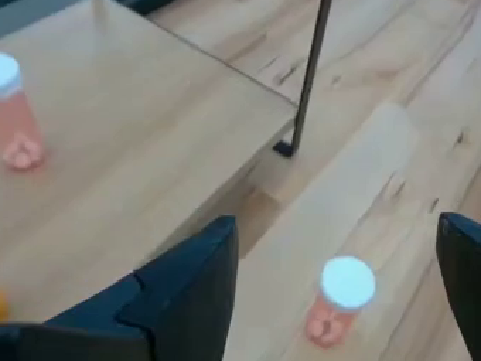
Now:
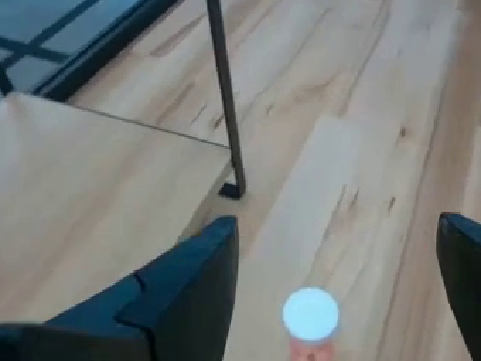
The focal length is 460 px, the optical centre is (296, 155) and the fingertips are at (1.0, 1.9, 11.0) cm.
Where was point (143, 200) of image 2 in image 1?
[204, 131]
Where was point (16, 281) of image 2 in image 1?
[71, 169]
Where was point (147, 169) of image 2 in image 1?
[214, 102]
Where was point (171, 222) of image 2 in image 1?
[225, 161]
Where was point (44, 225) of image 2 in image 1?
[107, 127]
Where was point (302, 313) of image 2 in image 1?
[340, 278]
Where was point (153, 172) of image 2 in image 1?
[219, 106]
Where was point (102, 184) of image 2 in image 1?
[168, 104]
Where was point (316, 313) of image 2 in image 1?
[353, 282]
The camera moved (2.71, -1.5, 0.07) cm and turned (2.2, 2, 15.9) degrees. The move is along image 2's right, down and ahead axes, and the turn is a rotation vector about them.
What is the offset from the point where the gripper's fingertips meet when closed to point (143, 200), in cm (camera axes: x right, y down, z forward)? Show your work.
In image 1: (204, 131)
Lens distortion: small
Without the rotation = (204, 131) rotated by (-2.2, -2, -15.9) degrees = (187, 177)
Parallax in x = 187 - 143 = 44 px
Pixels from centre = 187 - 296 = -109 px
Depth = (focal length * move right - pixels from centre * move ahead) / parallax = (460 * 2.71 - (-109) * 0.07) / 44 = (1246.6 - (-7.63)) / 44 = 1254.23 / 44 = 28.5 cm
Right of the camera = (x - centre x) * depth / focal length = (143 - 296) * 28.5 / 460 = -9.5 cm
Down from the camera = (y - centre y) * depth / focal length = (200 - 155) * 28.5 / 460 = 2.8 cm
From the fingertips = (right, down, depth) - fingertips = (-9.5, 2.8, 28.5) - (1.0, 1.9, 11.0) = (-10.5, 0.9, 17.5) cm
Is that point where the fingertips would close? no
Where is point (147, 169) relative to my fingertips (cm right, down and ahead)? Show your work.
In image 1: (214, 102)
Lens distortion: small
Without the rotation = (214, 102) rotated by (-2.2, -2, -15.9) degrees = (189, 146)
Parallax in x = 189 - 147 = 42 px
Pixels from centre = 189 - 296 = -107 px
Depth = (focal length * move right - pixels from centre * move ahead) / parallax = (460 * 2.71 - (-107) * 0.07) / 42 = (1246.6 - (-7.49)) / 42 = 1254.09 / 42 = 29.9 cm
Right of the camera = (x - centre x) * depth / focal length = (147 - 296) * 29.9 / 460 = -9.7 cm
Down from the camera = (y - centre y) * depth / focal length = (169 - 155) * 29.9 / 460 = 0.9 cm
From the fingertips = (right, down, depth) - fingertips = (-9.7, 0.9, 29.9) - (1.0, 1.9, 11.0) = (-10.7, -1.0, 18.9) cm
Is that point where the fingertips would close? no
